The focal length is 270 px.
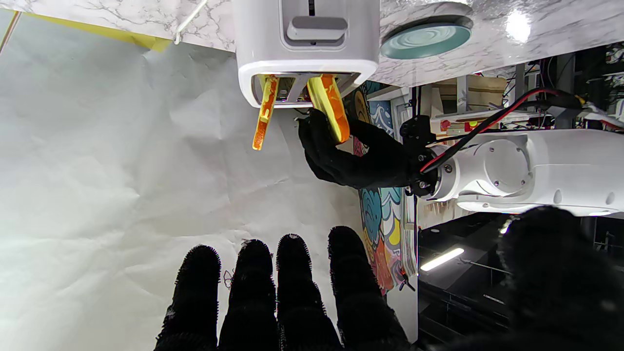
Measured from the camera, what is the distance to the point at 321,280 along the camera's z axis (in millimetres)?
1028

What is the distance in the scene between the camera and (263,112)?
294mm

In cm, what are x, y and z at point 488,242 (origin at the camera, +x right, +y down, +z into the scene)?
(327.7, 113.7, 472.6)

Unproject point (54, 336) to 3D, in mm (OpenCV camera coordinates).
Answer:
(-598, 376, 620)

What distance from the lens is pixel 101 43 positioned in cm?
66.0

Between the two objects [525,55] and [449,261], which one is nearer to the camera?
[525,55]

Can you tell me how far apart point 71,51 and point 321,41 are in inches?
28.02

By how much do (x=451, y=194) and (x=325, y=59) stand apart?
26.4 centimetres

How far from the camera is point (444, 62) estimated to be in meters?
0.775

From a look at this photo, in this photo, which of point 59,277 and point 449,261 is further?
point 449,261

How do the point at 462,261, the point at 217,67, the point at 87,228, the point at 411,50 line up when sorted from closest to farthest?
the point at 411,50, the point at 87,228, the point at 217,67, the point at 462,261

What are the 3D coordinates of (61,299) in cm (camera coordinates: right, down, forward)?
(-59.2, 29.3, 63.5)

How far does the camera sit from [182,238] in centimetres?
80.6

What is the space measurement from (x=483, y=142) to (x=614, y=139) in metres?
0.156

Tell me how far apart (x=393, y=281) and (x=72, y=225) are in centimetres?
133.7

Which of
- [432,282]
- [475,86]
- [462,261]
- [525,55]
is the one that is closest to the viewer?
[525,55]

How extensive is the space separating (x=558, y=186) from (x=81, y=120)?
0.933 meters

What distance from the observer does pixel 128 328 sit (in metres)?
0.705

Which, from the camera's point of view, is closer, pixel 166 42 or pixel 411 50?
pixel 411 50

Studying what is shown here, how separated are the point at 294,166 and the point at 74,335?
78.2cm

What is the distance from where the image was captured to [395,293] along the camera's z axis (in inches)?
55.19

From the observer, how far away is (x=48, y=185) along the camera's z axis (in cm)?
59.8

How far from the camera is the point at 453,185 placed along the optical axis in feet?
1.169
